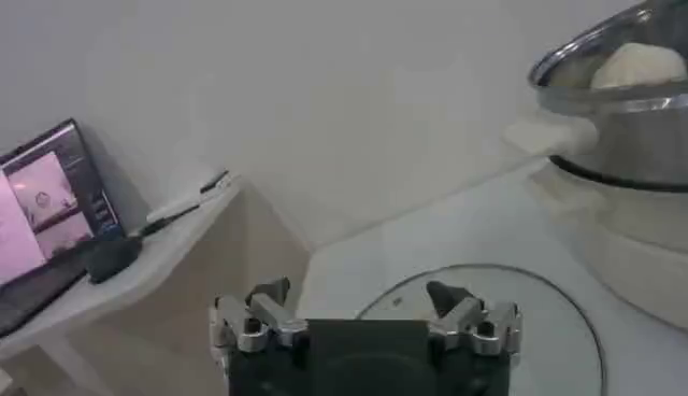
Checking: how far is the spot at column 314, row 220 from the spot at column 646, row 24 (inches)? Answer: 22.4 in
How far off is the spot at column 646, row 24 from whoever took this picture (inches)? Answer: 14.5 in
Which has the lower depth value, the spot at column 442, row 116 or the spot at column 125, row 305? Answer: the spot at column 125, row 305
Need depth of the spot at column 314, row 220 from the camera. Give it in inches. Answer: 28.8 in
How far is the spot at column 287, row 52 from where the picture was taken (inches)? Answer: 24.0 in
What's the distance to the spot at column 184, row 89 from the camera position (inches)? Answer: 25.5 in
